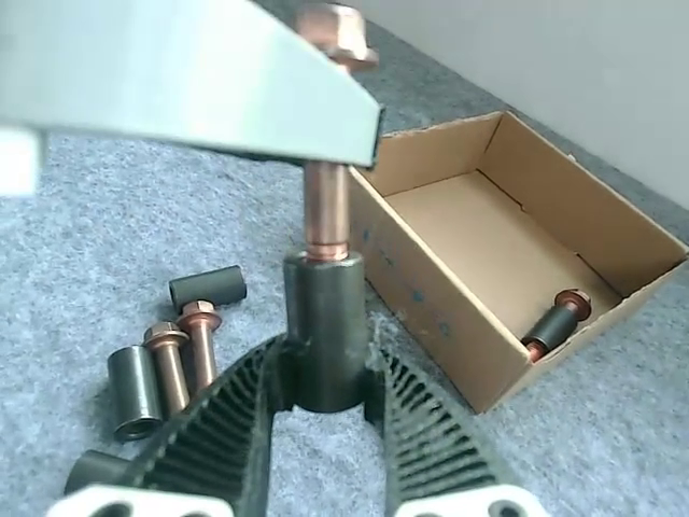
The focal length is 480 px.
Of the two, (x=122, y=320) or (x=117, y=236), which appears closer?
(x=122, y=320)

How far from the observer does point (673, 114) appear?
1.271 ft

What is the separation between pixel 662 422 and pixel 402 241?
165mm

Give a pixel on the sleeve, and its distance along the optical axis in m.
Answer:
[326, 329], 0.099 m

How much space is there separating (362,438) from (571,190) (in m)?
0.213

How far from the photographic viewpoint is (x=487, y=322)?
0.208m

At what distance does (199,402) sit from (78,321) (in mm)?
164

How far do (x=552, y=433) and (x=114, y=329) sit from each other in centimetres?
21.2

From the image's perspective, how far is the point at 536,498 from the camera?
0.211m

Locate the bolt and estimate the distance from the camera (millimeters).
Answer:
[324,209], 98 millimeters

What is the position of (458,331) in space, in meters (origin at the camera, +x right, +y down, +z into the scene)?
(0.047, 0.033, 0.225)

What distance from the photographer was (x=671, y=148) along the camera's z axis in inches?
15.67

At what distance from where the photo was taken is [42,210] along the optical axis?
0.870ft

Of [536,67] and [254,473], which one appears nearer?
[254,473]

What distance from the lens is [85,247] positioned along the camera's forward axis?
25.4 centimetres

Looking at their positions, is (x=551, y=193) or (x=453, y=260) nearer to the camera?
(x=453, y=260)

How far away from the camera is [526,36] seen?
1.444ft

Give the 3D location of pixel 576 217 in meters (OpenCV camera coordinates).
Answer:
(0.144, -0.028, 0.321)

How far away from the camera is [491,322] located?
0.679ft
